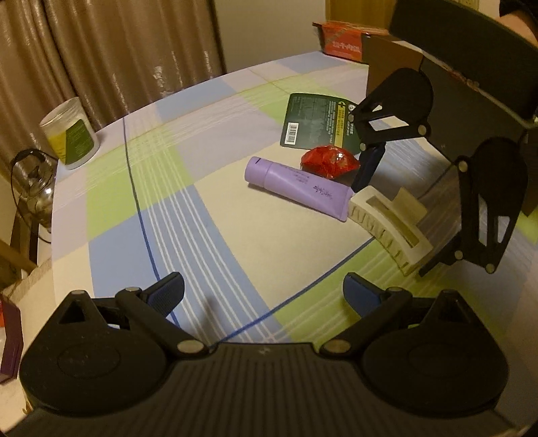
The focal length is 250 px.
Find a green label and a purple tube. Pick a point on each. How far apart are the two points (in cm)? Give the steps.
Green label: at (70, 134), depth ≈ 30.0 cm
Purple tube: at (299, 185), depth ≈ 24.6 cm
Offset in the image plane ≈ 36.2 cm
Depth offset = 30.0 − 24.6 = 5.4 cm
Straight-line distance = √(offset in the image plane² + depth offset²) = √(36.2² + 5.4²) = 36.6 cm
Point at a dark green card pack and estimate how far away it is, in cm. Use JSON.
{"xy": [316, 121], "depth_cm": 31.2}
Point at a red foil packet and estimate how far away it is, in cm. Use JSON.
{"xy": [329, 160], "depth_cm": 25.3}
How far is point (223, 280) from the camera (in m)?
0.210
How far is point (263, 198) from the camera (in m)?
0.264
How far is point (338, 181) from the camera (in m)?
0.269
